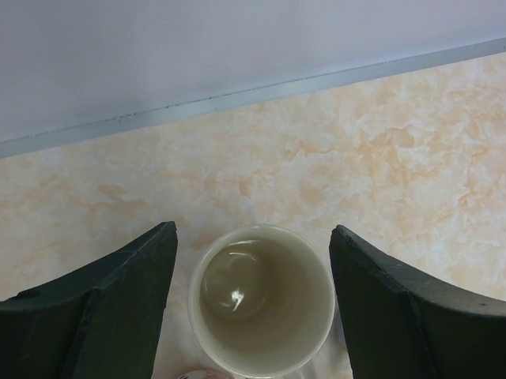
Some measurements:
**Question:** What's the forward offset of the mug at (262, 290) from the fingertips along the tool axis, in centimetres?
**Answer:** 6 centimetres

**Question:** To center the gripper on the mug at (262, 290), go left or right?
**Answer:** right

